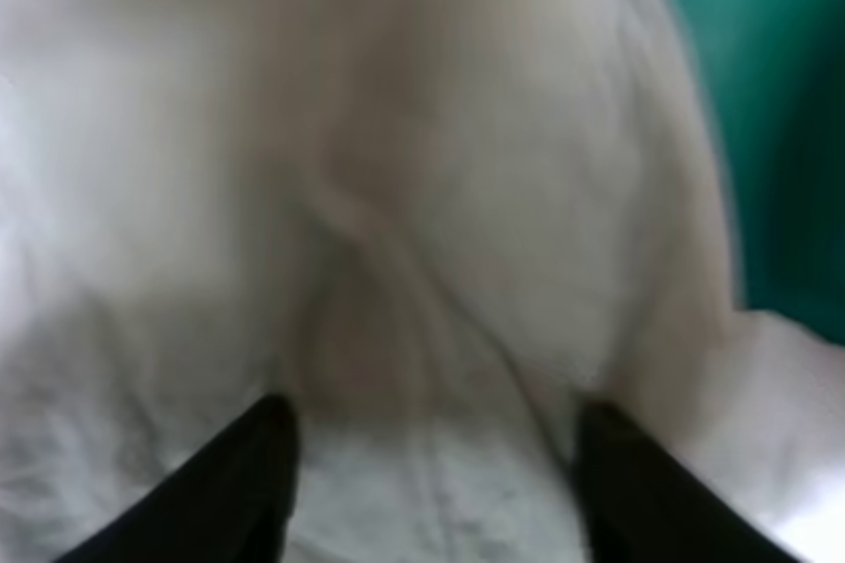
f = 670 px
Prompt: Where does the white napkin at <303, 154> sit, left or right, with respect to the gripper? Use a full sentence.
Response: Relative to my fingers, the white napkin at <303, 154> is on my left.

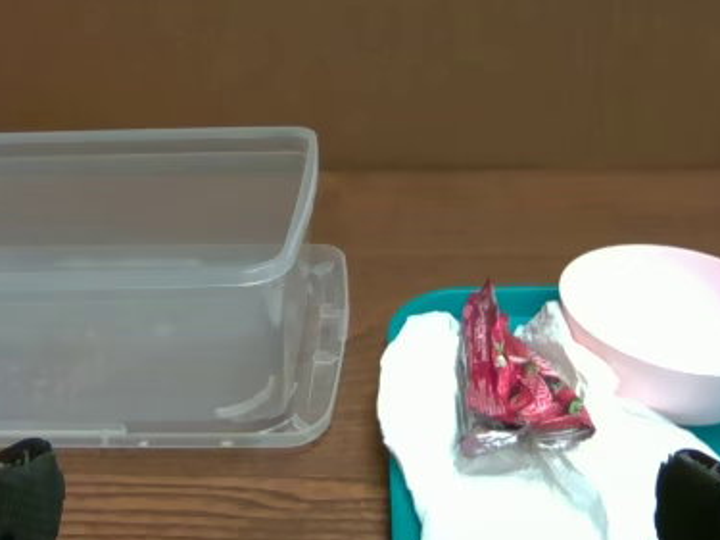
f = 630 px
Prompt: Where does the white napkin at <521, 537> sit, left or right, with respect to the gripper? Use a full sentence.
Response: Relative to my fingers, the white napkin at <521, 537> is on my right.

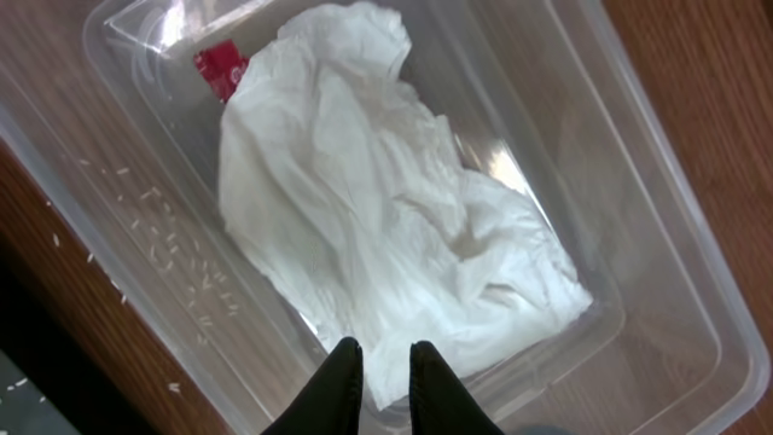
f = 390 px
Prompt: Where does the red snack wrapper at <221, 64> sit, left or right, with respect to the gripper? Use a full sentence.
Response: Relative to my fingers, the red snack wrapper at <221, 64> is on my left.

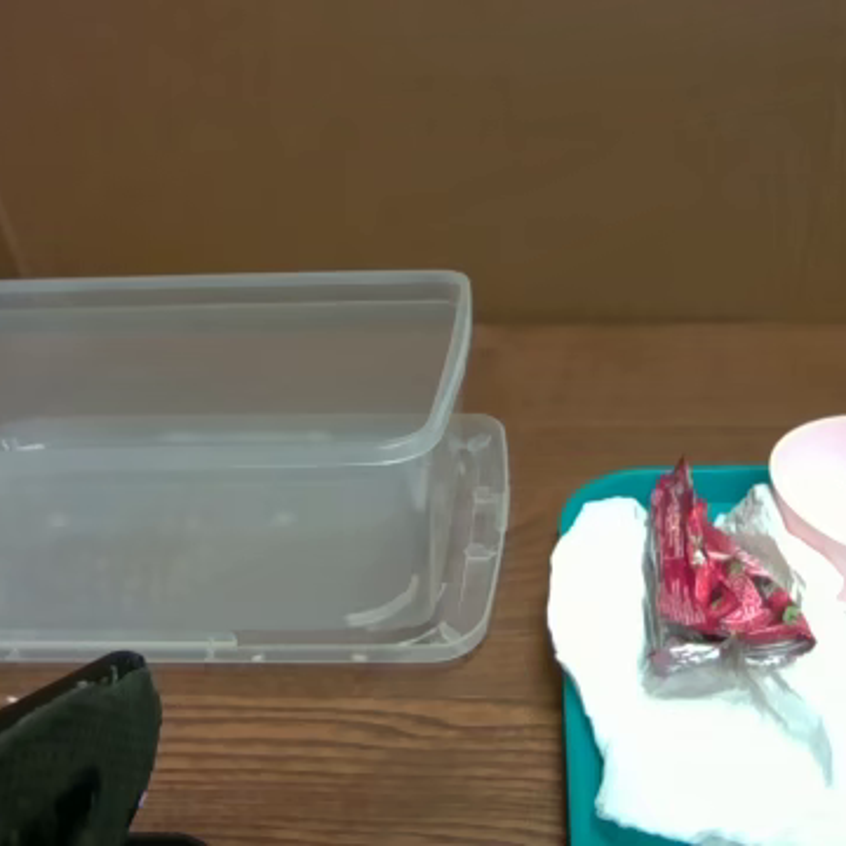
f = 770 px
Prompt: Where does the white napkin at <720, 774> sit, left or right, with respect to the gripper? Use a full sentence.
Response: Relative to my fingers, the white napkin at <720, 774> is on my right.

